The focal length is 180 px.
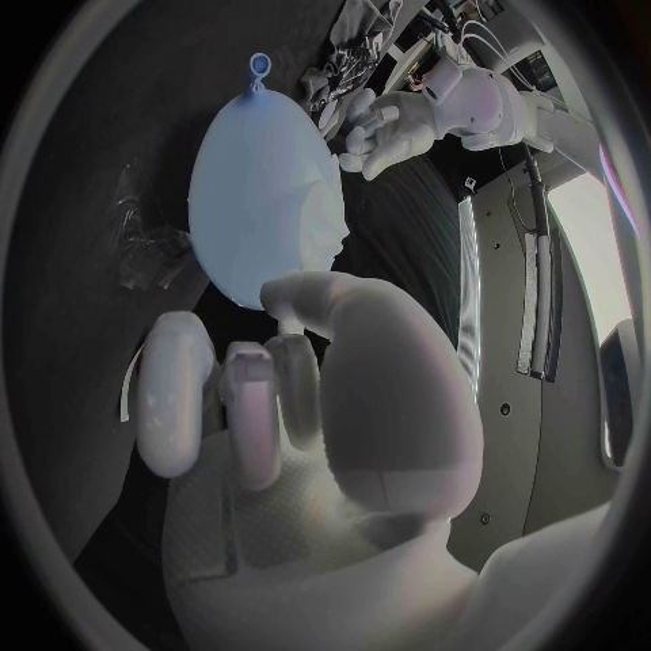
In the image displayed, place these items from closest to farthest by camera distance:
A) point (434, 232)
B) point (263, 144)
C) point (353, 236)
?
point (263, 144) → point (353, 236) → point (434, 232)

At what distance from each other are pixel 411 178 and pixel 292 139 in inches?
75.20

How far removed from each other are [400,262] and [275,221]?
1.172 metres

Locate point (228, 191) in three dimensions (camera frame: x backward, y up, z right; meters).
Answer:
(-0.125, 0.088, -0.076)

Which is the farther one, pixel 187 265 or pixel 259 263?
pixel 187 265

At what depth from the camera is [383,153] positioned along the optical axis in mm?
169

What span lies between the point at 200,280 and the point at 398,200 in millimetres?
1450

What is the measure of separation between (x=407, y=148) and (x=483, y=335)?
5.769ft

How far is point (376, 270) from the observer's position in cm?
101.0

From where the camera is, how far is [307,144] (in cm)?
12.2

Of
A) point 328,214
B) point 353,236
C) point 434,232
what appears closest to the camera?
point 328,214

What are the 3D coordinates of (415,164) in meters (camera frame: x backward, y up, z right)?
(-1.558, 1.419, 1.054)

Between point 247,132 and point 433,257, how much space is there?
165.2 centimetres

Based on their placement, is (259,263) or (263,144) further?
(259,263)

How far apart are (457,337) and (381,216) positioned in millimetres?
1131

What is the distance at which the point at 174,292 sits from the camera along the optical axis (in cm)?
23.3

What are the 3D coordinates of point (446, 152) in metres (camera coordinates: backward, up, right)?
(-1.771, 1.963, 1.799)

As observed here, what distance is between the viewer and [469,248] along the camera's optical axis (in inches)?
65.53

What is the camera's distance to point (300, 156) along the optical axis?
0.122 m

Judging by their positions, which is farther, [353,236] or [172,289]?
[353,236]

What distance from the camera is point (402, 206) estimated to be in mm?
1247

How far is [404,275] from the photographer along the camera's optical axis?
3.689ft

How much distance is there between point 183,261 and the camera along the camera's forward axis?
20.6 centimetres
